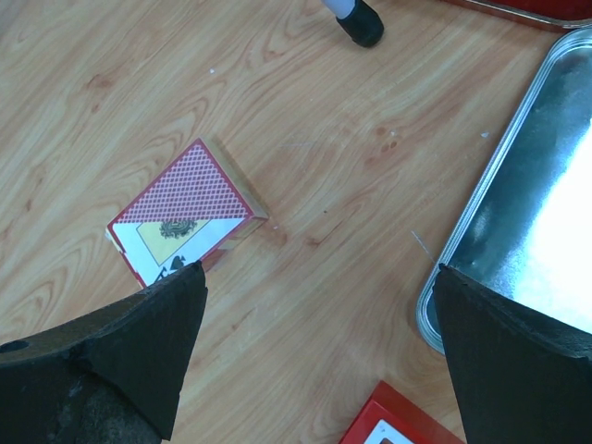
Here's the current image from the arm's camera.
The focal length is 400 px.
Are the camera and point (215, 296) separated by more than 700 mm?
nope
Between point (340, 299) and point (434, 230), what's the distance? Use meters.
I get 0.068 m.
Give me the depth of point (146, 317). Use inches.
Its depth is about 4.0 in.
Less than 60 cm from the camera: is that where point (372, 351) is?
yep
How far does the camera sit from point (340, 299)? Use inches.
Estimated at 9.3 in.
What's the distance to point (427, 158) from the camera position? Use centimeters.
About 22.5 cm from the camera.
